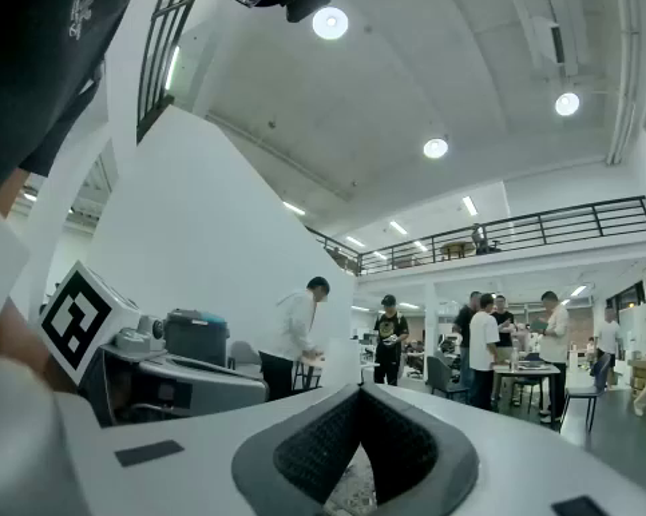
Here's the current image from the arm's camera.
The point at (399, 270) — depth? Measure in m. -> About 4.846m.
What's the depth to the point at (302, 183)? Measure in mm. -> About 6586mm.
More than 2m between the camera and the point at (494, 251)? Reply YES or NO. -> YES.
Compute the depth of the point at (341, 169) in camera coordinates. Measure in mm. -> About 5898mm.
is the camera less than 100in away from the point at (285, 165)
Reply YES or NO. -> NO.
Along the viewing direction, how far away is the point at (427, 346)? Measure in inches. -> About 145.3in.
